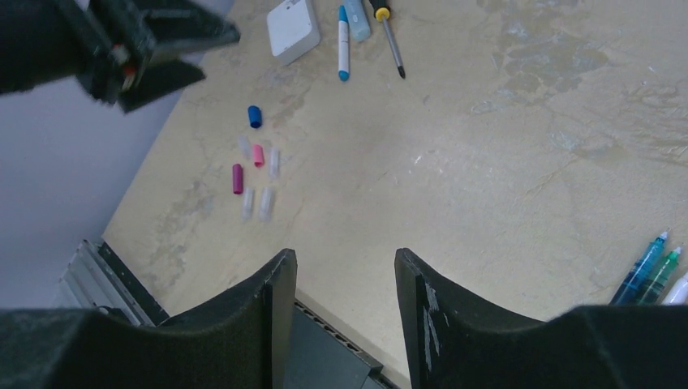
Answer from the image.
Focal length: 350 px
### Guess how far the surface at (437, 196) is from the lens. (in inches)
13.0

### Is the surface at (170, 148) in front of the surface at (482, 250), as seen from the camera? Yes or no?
no

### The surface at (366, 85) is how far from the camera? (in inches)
16.6

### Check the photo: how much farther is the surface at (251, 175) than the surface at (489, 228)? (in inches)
6.7

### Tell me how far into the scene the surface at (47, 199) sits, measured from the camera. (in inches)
22.1

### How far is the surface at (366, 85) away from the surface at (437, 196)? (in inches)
6.8

